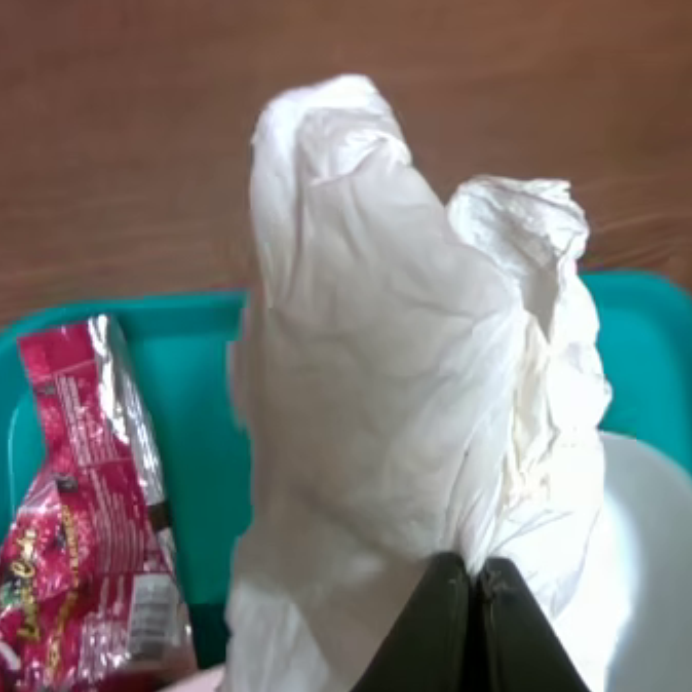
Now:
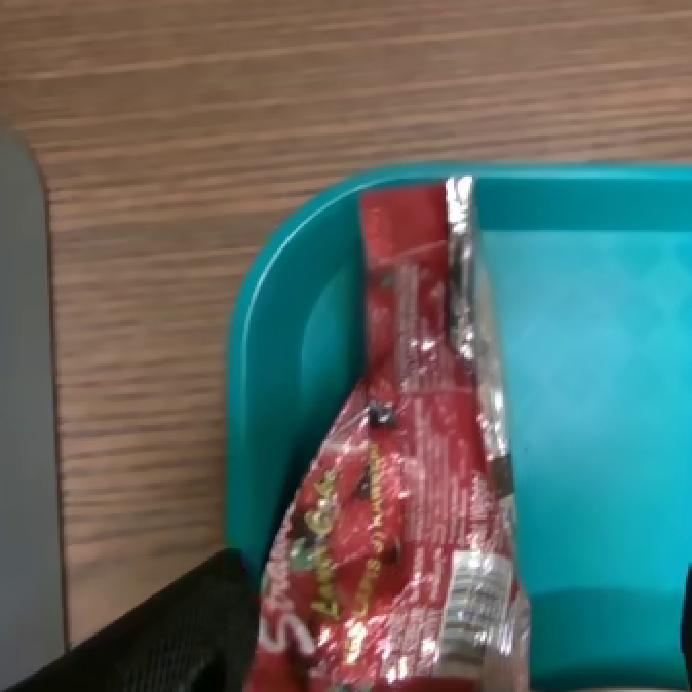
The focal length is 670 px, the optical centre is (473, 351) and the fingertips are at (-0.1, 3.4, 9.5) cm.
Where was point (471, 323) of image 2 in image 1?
[122, 412]
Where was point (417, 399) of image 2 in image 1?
[92, 469]
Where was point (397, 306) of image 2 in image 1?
[63, 406]
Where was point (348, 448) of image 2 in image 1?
[43, 511]
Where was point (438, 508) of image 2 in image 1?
[121, 547]
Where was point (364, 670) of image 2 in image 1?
[62, 675]
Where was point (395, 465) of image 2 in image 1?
[84, 519]
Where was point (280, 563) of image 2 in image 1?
out of view
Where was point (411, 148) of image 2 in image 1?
[95, 285]
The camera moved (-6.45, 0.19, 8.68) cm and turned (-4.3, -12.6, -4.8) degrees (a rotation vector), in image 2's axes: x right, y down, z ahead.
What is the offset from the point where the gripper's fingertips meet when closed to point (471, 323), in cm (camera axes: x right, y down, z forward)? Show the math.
Match in image 1: (122, 412)
Lens distortion: small
With the camera's turn undone = (122, 412) rotated by (4.3, 12.6, 4.8) degrees = (292, 337)
Shift in x = 292 - 471 = -179 px
Pixels from centre = 292 - 473 = -181 px
Depth = (focal length · move right - pixels from centre · move ahead) / shift = (670 · (-6.45) - (-181) · 8.68) / (-179) = (-4321.5 - (-1571.08)) / (-179) = -2750.42 / (-179) = 15.4 cm
Right of the camera = (x - centre x) · depth / focal length = (471 - 473) · 15.4 / 670 = 0.0 cm
Down from the camera = (y - centre y) · depth / focal length = (323 - 351) · 15.4 / 670 = -0.6 cm
Offset = (right, down, depth) - fingertips = (0.0, -0.6, 15.4) - (-0.1, 3.4, 9.5) = (0.1, -4.0, 5.9) cm
Would the fingertips close on that exact spot? no
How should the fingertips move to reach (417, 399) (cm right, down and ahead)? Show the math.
Match in image 1: (92, 469)
Lens distortion: small
With the camera's turn undone = (92, 469) rotated by (4.3, 12.6, 4.8) degrees = (265, 386)
Shift in x = 265 - 417 = -152 px
Pixels from centre = 265 - 473 = -208 px
Depth = (focal length · move right - pixels from centre · move ahead) / shift = (670 · (-6.45) - (-208) · 8.68) / (-152) = (-4321.5 - (-1805.44)) / (-152) = -2516.06 / (-152) = 16.6 cm
Right of the camera = (x - centre x) · depth / focal length = (417 - 473) · 16.6 / 670 = -1.4 cm
Down from the camera = (y - centre y) · depth / focal length = (399 - 351) · 16.6 / 670 = 1.2 cm
Offset = (right, down, depth) - fingertips = (-1.4, 1.2, 16.6) - (-0.1, 3.4, 9.5) = (-1.3, -2.2, 7.1) cm
Would the fingertips close on that exact spot? no
